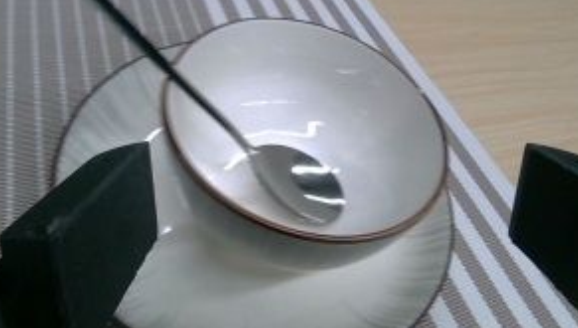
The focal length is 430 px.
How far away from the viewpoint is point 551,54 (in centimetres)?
40.1

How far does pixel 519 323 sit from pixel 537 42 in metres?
0.30

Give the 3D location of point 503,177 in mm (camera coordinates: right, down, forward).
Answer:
(141, 9, 281)

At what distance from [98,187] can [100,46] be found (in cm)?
22.9

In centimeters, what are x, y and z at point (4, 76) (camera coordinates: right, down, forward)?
(-15.8, -4.9, 23.8)

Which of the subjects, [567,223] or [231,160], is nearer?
[567,223]

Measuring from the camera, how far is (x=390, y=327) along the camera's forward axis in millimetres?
173

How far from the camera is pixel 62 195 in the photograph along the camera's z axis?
2.76 inches

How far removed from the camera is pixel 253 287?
0.19m

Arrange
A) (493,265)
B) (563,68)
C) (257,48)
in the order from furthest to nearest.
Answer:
(563,68) > (493,265) > (257,48)

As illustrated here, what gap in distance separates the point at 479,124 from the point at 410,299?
176mm

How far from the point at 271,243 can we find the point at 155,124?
11.7cm

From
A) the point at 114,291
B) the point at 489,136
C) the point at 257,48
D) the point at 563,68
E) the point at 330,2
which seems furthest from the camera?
the point at 563,68

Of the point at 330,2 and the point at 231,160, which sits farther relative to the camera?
the point at 330,2

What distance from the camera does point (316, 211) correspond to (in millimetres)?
191

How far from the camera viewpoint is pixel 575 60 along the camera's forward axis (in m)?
0.41

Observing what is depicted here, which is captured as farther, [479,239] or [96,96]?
[479,239]

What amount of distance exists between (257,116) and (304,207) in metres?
0.05

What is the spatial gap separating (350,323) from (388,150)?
0.08 metres

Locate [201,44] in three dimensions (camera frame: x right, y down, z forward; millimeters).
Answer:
(-36, -49, 176)

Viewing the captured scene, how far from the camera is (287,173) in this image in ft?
0.64

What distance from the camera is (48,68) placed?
0.815 feet

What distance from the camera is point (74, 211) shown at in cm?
6.6
